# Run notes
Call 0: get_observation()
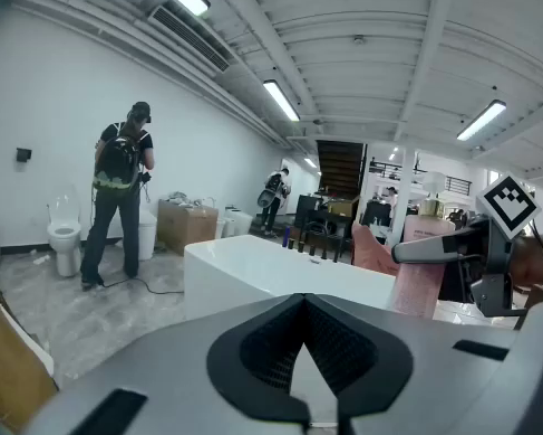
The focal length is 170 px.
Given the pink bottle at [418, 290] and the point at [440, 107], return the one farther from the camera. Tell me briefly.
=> The point at [440, 107] is the farther one.
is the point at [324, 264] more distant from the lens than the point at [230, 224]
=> no
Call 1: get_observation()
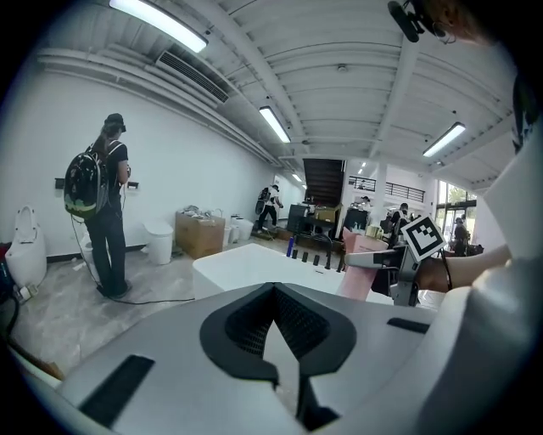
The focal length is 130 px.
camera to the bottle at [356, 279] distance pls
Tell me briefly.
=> It's about 0.22 m away.
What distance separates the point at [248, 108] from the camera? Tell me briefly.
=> I'd estimate 2.16 m.
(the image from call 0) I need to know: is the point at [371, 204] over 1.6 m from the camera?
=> yes
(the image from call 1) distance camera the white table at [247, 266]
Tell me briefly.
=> I'd estimate 0.90 m.
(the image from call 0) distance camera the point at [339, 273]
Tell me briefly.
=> 1.06 m.
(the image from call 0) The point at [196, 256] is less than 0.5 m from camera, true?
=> no
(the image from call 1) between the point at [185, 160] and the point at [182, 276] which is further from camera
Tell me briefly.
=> Looks like the point at [185, 160].
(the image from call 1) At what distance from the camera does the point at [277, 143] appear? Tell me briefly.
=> I'd estimate 3.73 m.
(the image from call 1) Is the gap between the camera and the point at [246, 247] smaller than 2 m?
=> yes
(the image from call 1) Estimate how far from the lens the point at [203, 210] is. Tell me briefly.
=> Depth: 2.71 m.
